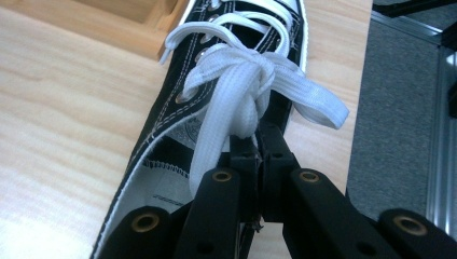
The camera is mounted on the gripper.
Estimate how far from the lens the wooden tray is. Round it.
17 centimetres.
